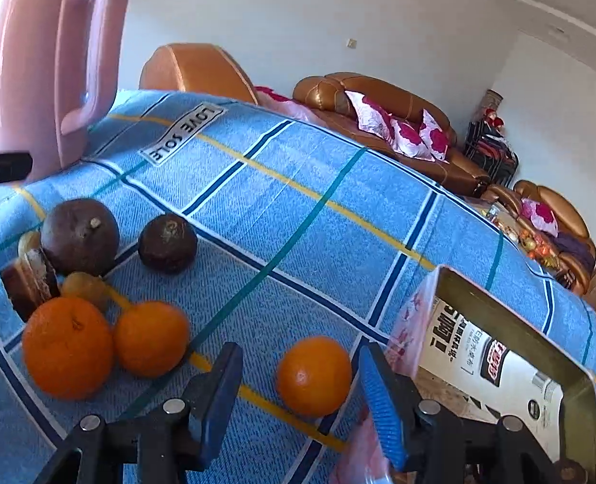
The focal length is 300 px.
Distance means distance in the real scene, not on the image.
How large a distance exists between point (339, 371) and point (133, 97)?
1.321 feet

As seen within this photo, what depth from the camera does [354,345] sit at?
0.167 metres

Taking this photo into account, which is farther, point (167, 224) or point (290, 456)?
point (167, 224)

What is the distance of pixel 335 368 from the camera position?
119 mm

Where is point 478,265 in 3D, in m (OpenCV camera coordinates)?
(0.154, 0.016, 0.217)

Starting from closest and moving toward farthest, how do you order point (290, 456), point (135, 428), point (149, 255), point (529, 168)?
point (135, 428) < point (290, 456) < point (149, 255) < point (529, 168)

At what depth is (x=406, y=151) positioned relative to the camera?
84.42 inches

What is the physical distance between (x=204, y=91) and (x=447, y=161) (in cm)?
254.3

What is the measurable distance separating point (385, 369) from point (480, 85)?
4463 mm

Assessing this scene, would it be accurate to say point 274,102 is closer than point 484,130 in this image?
Yes

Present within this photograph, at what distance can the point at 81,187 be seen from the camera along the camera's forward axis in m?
0.202

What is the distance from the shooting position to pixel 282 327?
0.532 feet

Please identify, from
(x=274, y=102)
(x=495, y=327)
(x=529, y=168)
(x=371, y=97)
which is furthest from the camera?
(x=529, y=168)

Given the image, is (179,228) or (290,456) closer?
(290,456)

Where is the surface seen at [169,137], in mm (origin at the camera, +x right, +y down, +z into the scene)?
(-126, -106, 259)

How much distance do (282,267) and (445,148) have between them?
3043mm

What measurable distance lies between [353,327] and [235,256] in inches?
3.56

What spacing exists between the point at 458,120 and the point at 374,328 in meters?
4.125

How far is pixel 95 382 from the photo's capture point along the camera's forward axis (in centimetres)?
8.8

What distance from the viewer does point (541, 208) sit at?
2.389m

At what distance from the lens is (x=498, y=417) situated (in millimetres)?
142

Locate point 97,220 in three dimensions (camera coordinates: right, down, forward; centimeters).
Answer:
(-10.3, -1.4, 12.6)

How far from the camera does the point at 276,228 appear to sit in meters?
0.219
